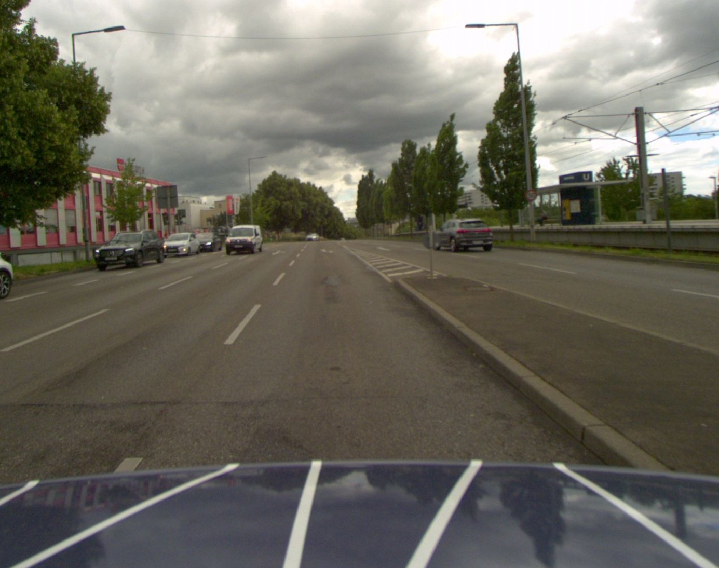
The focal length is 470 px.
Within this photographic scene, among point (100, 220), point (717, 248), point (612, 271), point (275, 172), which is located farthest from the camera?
point (275, 172)

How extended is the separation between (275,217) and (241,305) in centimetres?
6486

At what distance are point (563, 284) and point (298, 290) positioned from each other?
639cm

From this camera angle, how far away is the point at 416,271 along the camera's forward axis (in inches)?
612

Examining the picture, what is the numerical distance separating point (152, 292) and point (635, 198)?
47070 millimetres

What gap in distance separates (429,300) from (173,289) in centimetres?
714

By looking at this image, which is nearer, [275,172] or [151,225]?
[151,225]

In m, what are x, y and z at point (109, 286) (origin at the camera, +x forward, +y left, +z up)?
(13.75, 7.59, -0.07)

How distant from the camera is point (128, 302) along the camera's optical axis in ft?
34.4

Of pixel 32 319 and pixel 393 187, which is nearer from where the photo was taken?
pixel 32 319

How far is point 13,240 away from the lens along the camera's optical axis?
105 feet

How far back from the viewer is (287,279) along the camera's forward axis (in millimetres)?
14240

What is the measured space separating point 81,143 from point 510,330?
1729 centimetres

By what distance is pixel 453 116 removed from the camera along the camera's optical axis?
36.4 meters

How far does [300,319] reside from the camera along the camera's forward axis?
8365mm

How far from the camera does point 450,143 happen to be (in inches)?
1413

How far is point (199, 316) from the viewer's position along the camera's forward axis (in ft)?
28.7

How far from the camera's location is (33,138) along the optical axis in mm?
13706

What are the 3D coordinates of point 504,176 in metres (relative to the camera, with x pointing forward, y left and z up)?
(27.27, -8.14, 6.21)

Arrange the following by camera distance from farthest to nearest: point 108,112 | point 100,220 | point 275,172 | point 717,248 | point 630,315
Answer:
point 275,172
point 100,220
point 717,248
point 108,112
point 630,315

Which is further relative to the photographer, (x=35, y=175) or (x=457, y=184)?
(x=457, y=184)

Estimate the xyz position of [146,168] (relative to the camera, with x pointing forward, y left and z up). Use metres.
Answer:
(52.03, 25.09, 13.41)

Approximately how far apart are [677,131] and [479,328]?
2666 cm
